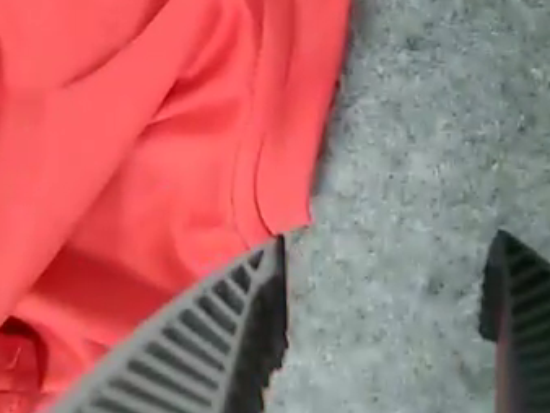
nearest to cam (the surface at (321, 270)|the surface at (2, 64)): surface at (2, 64)
the surface at (194, 189) z distance from camera (centimetres): 20.0
estimated depth of the surface at (129, 243) (centimetres): 21.0
range the surface at (194, 189) to the surface at (479, 64) (centimetres): 8.9
the surface at (479, 64) range from camera (centimetres): 20.9
distance between the surface at (321, 270) and the surface at (129, 243) (centimetres): 6.3
